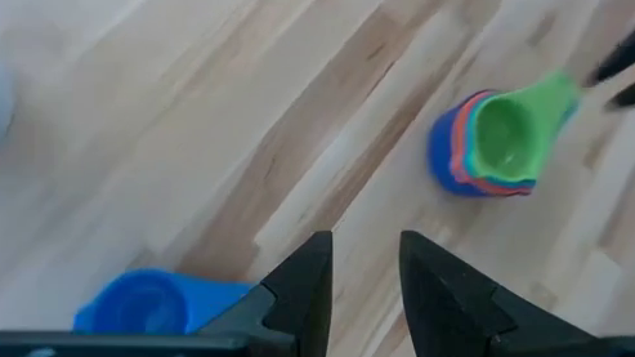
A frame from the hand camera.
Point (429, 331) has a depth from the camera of 8.3 centimeters.
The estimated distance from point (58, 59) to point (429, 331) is 32.1 centimeters.
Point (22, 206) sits 28.4 centimeters from the camera.
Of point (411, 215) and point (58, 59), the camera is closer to point (58, 59).
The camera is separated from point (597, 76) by 23.8 centimeters.
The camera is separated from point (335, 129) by 34.6 centimeters.
